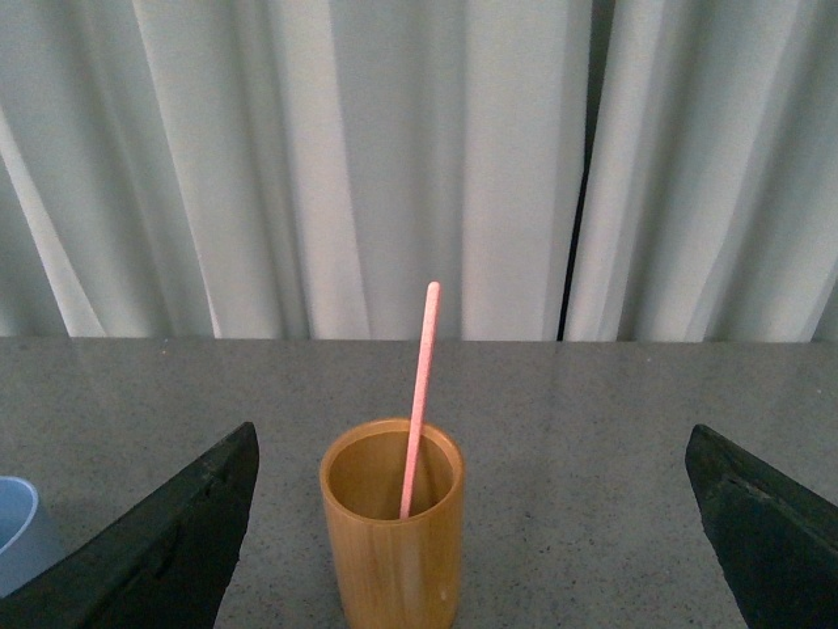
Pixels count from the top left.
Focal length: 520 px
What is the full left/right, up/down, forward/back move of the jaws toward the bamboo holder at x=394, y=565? 0.9 inches left; 7.2 inches down; 3.9 inches forward
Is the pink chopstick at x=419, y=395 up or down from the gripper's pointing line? Down
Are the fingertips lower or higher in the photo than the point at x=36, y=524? Higher
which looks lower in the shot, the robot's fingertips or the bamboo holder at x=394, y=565 The bamboo holder at x=394, y=565
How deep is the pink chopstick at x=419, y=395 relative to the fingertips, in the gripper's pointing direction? About 6.7 inches
